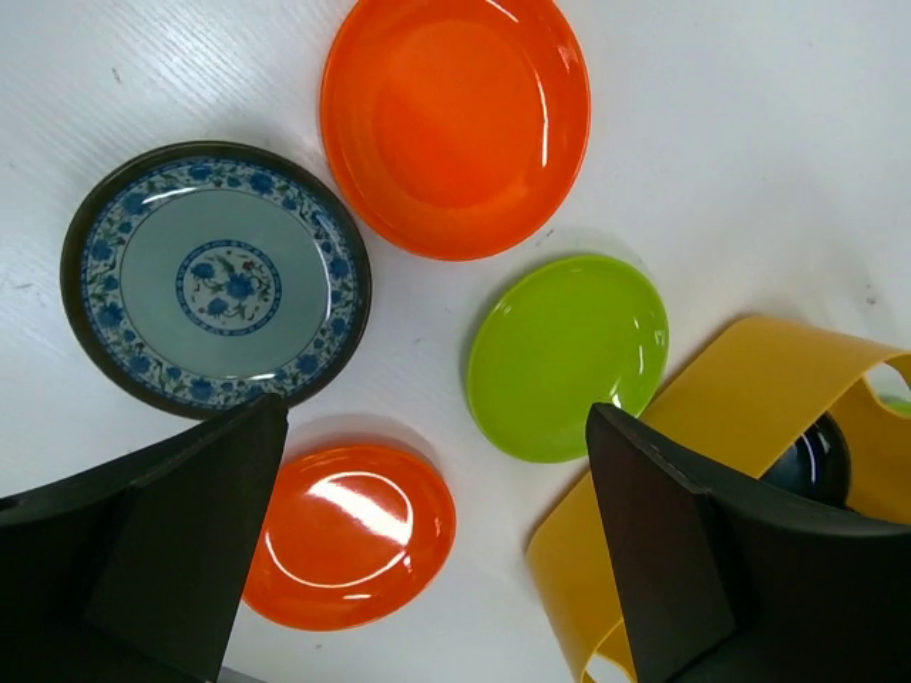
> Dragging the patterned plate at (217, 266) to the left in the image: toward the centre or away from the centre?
away from the centre
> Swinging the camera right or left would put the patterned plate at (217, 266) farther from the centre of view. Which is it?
right
